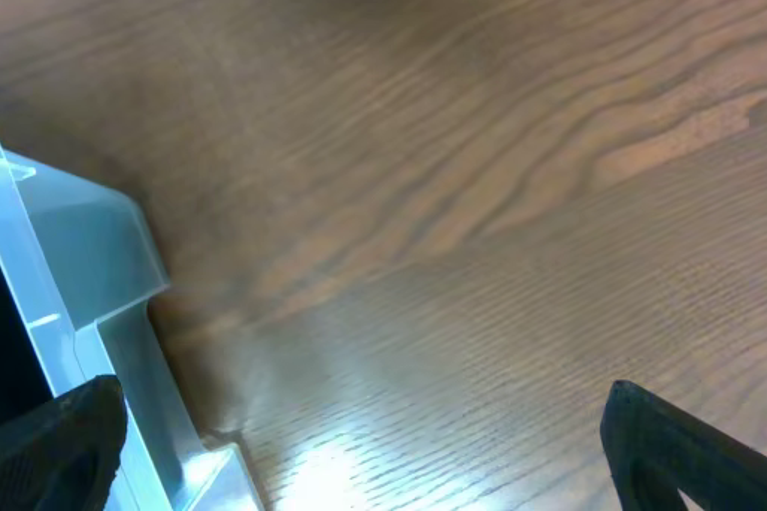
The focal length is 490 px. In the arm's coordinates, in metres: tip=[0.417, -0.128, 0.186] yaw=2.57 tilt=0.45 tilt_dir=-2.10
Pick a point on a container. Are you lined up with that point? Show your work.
Container: pixel (66, 229)
Going straight down, the gripper lands at: (370, 306)
Gap right in the picture ≈ -0.118 m
Gap up in the picture ≈ 0.041 m
Picture right, in the arm's axes = (cos(yaw), sin(yaw)) = (cos(2.57), sin(2.57)) = (-0.841, 0.541)
Picture up, in the arm's axes = (-sin(yaw), cos(yaw)) = (-0.541, -0.841)
Move = gap right × picture right + gap up × picture up = -0.118 × (-0.841, 0.541) + 0.041 × (-0.541, -0.841) = (0.077, -0.098) m
Target = tip + move = (0.417, -0.128) + (0.077, -0.098) = (0.494, -0.226) m
Distance to move = √(0.077² + (-0.098)²) = 0.125 m
Lined up (within 0.02 m)? 0.125 ≥ 0.02, so no
